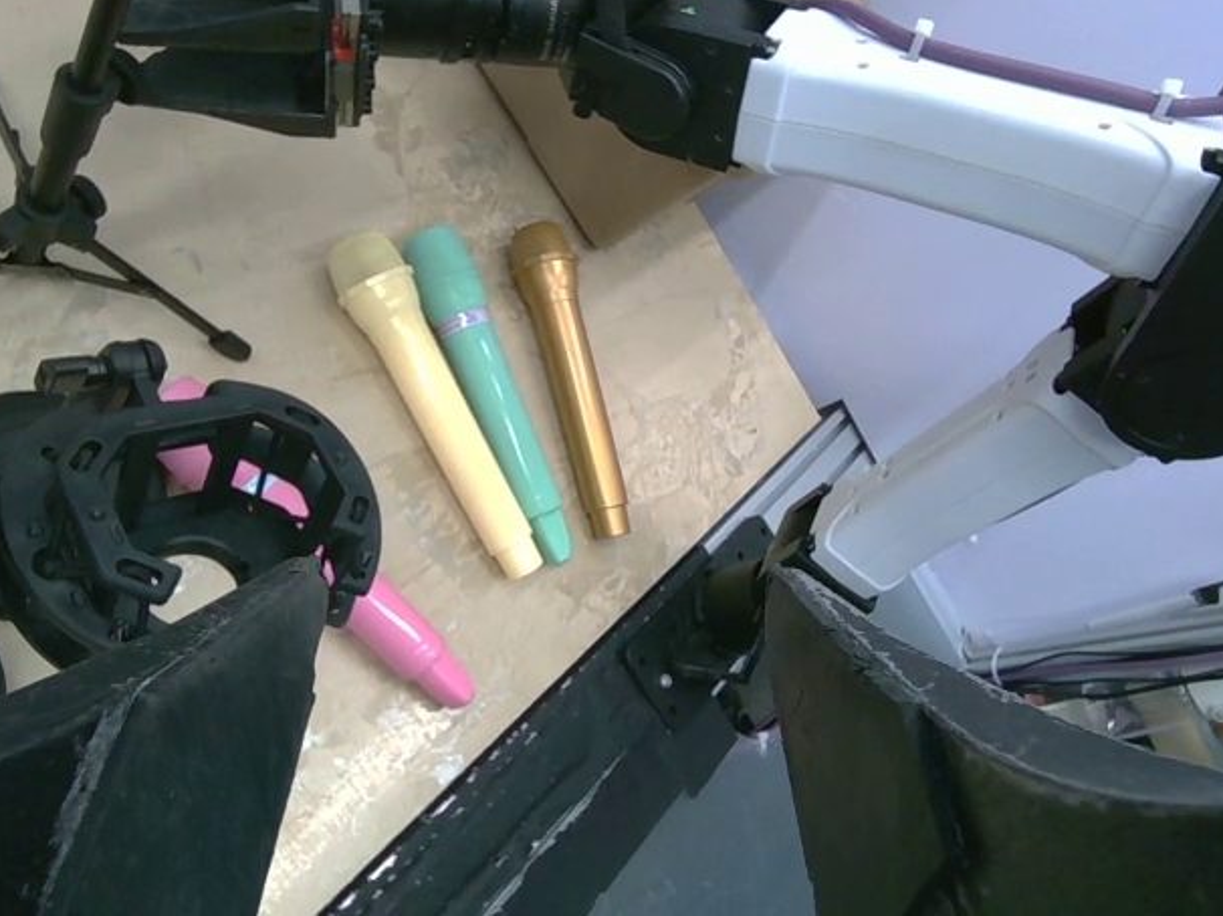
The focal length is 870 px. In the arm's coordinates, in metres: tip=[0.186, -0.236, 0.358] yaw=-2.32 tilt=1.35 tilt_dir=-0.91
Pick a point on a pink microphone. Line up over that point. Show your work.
Pink microphone: pixel (386, 622)
Where the gripper would land: (126, 756)
Gap right in the picture ~ 0.107 m
Gap up in the picture ~ 0.074 m
Picture right, in the arm's axes = (cos(yaw), sin(yaw)) = (cos(-2.32), sin(-2.32)) = (-0.681, -0.732)
Picture up, in the arm's axes = (-sin(yaw), cos(yaw)) = (0.732, -0.681)
Move = gap right * picture right + gap up * picture up = 0.107 * (-0.681, -0.732) + 0.074 * (0.732, -0.681) = (-0.019, -0.129) m
Goal = tip + move = (0.186, -0.236) + (-0.019, -0.129) = (0.167, -0.365) m
Length of the move = sqrt((-0.019)**2 + (-0.129)**2) = 0.130 m
Lined up already (within 0.02 m)? 0.130 >= 0.02, so no
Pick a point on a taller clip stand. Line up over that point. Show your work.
Taller clip stand: pixel (53, 214)
Where the gripper would land: (126, 756)
Gap right in the picture ~ -0.095 m
Gap up in the picture ~ 0.221 m
Picture right, in the arm's axes = (cos(yaw), sin(yaw)) = (cos(-2.32), sin(-2.32)) = (-0.681, -0.732)
Picture up, in the arm's axes = (-sin(yaw), cos(yaw)) = (0.732, -0.681)
Move = gap right * picture right + gap up * picture up = -0.095 * (-0.681, -0.732) + 0.221 * (0.732, -0.681) = (0.226, -0.081) m
Goal = tip + move = (0.186, -0.236) + (0.226, -0.081) = (0.412, -0.317) m
Length of the move = sqrt(0.226**2 + (-0.081)**2) = 0.240 m
Lined up already (within 0.02 m)? 0.240 >= 0.02, so no
